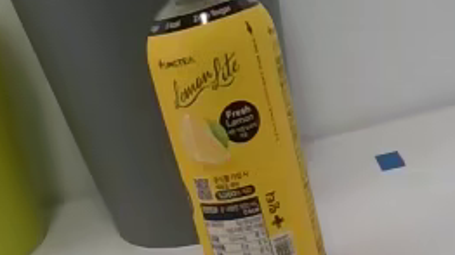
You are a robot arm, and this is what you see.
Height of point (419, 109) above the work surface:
0.0 inches
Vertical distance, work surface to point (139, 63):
5.4 inches
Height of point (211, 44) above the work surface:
6.1 inches
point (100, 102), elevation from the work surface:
4.6 inches
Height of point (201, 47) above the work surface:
6.1 inches
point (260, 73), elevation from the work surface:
5.4 inches
